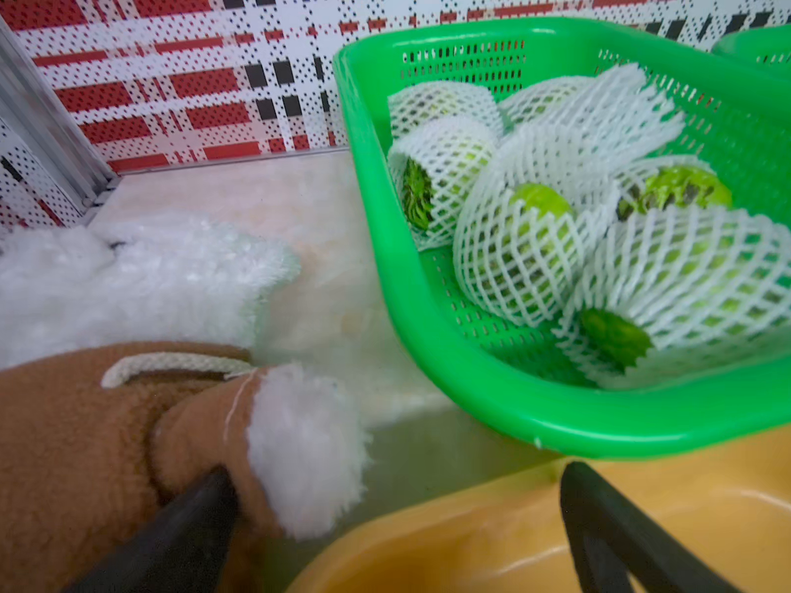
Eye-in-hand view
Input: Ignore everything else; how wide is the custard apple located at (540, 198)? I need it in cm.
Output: 6.5 cm
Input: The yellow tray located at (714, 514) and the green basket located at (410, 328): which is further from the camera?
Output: the yellow tray
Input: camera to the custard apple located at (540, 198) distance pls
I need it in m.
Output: 0.164 m
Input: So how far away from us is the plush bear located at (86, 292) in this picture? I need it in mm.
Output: 129 mm
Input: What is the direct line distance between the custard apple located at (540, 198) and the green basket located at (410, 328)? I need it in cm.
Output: 10.5 cm
